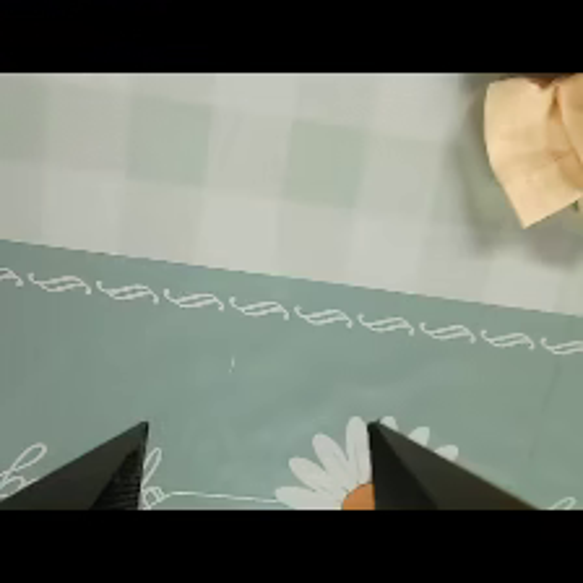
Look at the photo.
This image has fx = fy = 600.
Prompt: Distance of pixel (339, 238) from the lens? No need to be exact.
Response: about 32cm

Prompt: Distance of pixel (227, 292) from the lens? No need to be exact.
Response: about 33cm

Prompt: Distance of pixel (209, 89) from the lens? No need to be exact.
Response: about 29cm

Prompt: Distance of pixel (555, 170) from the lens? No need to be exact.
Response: about 30cm

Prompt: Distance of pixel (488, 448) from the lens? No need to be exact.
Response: about 36cm

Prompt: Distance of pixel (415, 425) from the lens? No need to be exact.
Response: about 35cm

